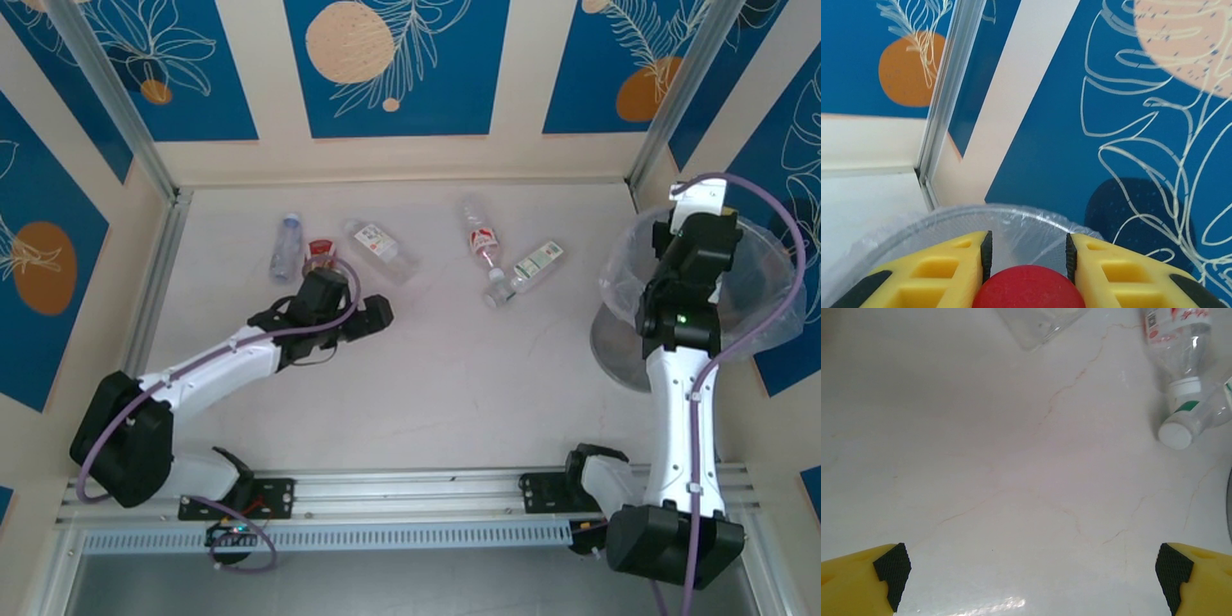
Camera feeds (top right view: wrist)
### Next: pixel [975, 233] or the bin near [943, 224], which is closer to the camera?
Pixel [975, 233].

### What's the distance from my viewpoint to the red-capped bottle near [1027, 289]? Report lengths in centimetres.
Roughly 6.7cm.

### Depth to pixel [858, 273], please. Report lengths in centimetres.
Roughly 15.1cm.

### I'm trying to tell which is farther from the camera, pixel [845, 215] or pixel [1143, 101].
Pixel [845, 215].

### is pixel [1115, 176] closer than 34cm to the camera
(Y/N)
Y.

### Does pixel [955, 93] appear deeper in the image than pixel [976, 20]? (Y/N)
Y.

### I'm wondering how far the bin near [943, 224] is from pixel [845, 215]. Report lengths in centimetres.
Roughly 36.3cm.

